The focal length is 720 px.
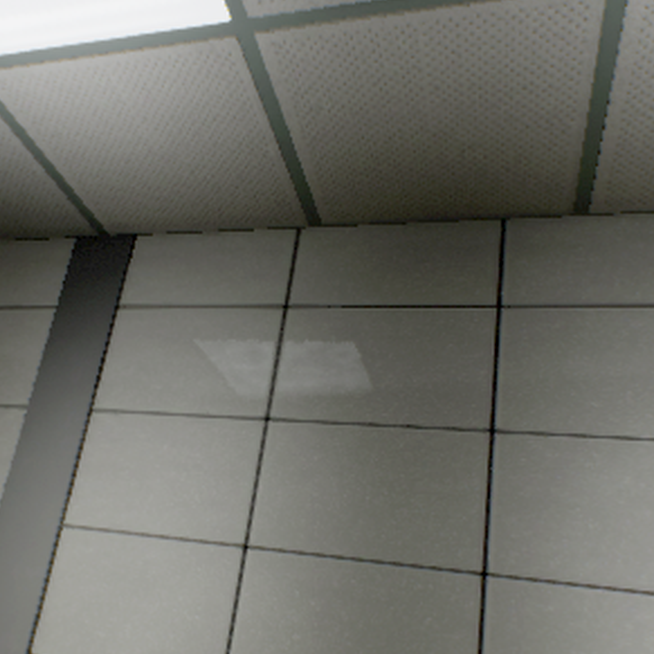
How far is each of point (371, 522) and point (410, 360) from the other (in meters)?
0.62

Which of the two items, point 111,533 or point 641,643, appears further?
point 111,533

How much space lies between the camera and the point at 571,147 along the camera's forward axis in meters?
2.51

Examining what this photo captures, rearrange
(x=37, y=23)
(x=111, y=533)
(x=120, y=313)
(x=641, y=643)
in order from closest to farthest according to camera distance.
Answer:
(x=641, y=643)
(x=37, y=23)
(x=111, y=533)
(x=120, y=313)

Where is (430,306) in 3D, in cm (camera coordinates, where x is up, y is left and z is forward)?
(6, -38, 279)

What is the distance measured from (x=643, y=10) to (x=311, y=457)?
64.7 inches

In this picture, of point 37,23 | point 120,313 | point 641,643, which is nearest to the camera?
point 641,643

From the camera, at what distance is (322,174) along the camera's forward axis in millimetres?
2753

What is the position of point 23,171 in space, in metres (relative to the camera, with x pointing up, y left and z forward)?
(0.62, 1.25, 2.92)

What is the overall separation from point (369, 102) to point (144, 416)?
56.4 inches

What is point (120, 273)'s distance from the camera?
124 inches

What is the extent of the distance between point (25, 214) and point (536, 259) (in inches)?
85.8

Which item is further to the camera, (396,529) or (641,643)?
(396,529)

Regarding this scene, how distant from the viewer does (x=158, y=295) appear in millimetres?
3090

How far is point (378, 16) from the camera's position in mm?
2143

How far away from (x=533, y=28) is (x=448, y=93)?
0.31m

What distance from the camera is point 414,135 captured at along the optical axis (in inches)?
99.8

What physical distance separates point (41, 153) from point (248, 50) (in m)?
1.04

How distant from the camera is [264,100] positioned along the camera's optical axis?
247cm

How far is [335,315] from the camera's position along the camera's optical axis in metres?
2.85

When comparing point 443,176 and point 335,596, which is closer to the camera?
point 335,596

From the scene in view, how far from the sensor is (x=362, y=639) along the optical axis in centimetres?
225

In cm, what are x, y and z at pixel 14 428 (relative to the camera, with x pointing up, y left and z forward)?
(-44, 134, 292)
